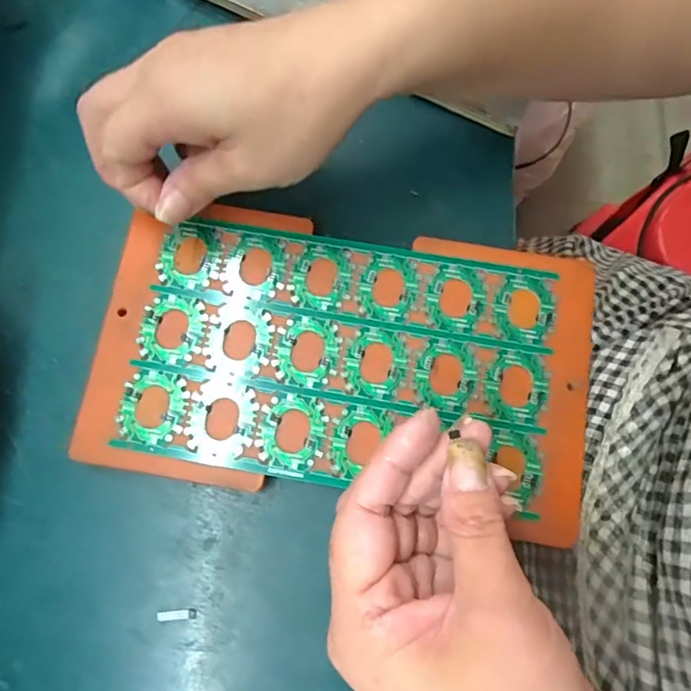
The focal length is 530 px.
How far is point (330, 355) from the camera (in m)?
0.26
